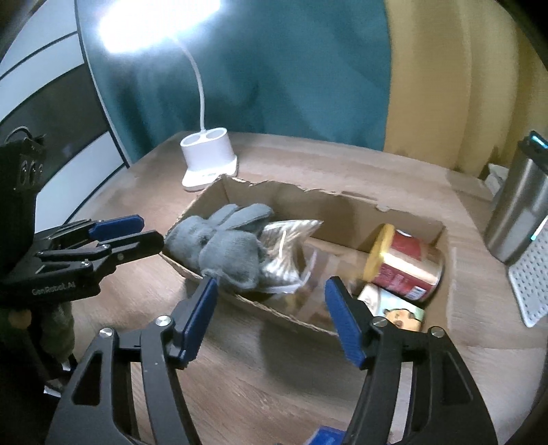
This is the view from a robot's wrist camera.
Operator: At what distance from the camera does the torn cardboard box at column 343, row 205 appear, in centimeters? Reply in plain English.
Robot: The distance between the lens and the torn cardboard box at column 343, row 205 is 19.4 cm.
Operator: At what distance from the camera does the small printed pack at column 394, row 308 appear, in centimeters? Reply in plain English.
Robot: The distance between the lens and the small printed pack at column 394, row 308 is 14.3 cm.
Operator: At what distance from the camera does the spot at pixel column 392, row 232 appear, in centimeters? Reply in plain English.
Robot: The distance between the lens and the spot at pixel column 392, row 232 is 15.3 cm.
